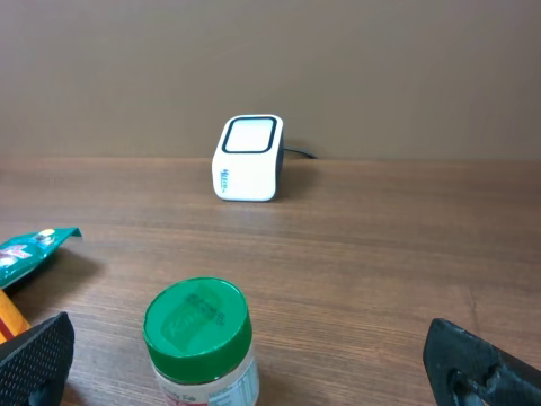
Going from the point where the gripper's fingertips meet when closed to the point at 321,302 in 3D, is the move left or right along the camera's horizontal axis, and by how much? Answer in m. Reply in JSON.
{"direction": "right", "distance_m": 0.053}

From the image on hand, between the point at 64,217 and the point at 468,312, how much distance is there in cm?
52.1

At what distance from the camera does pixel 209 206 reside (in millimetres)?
519

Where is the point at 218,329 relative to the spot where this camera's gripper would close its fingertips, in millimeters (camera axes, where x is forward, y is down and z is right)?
(115, 39, -25)

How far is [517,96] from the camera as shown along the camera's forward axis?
1.729 ft

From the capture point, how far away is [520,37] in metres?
0.492

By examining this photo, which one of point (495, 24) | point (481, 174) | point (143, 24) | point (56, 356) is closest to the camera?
point (56, 356)

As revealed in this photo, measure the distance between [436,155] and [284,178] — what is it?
0.244 meters

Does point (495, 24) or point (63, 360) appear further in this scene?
point (495, 24)

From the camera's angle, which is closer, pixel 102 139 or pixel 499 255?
pixel 499 255

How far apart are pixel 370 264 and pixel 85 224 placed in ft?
1.256

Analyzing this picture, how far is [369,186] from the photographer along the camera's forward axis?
536 millimetres

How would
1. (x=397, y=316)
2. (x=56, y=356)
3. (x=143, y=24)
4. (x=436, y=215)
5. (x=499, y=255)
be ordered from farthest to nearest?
1. (x=143, y=24)
2. (x=436, y=215)
3. (x=499, y=255)
4. (x=397, y=316)
5. (x=56, y=356)

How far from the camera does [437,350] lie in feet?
0.300

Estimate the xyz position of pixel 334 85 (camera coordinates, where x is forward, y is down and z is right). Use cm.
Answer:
(57.0, -18.2, 9.7)

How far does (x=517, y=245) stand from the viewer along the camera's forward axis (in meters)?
0.397

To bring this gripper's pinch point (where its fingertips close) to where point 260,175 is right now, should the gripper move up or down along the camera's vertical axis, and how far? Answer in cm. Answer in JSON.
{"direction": "up", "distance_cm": 7.2}

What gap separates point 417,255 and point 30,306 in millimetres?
404

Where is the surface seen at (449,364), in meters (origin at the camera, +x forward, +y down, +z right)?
(0.086, 0.037, 0.041)

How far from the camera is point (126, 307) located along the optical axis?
351 millimetres

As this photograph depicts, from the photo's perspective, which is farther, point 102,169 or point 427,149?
point 102,169

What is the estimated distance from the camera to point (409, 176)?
555mm

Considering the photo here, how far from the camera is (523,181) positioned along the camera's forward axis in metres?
0.516

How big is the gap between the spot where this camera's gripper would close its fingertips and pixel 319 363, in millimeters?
215

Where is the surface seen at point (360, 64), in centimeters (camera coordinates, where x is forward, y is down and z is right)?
(54.8, -20.5, 13.2)

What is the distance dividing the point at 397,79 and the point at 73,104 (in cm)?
58.7

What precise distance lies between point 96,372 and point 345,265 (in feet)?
0.824
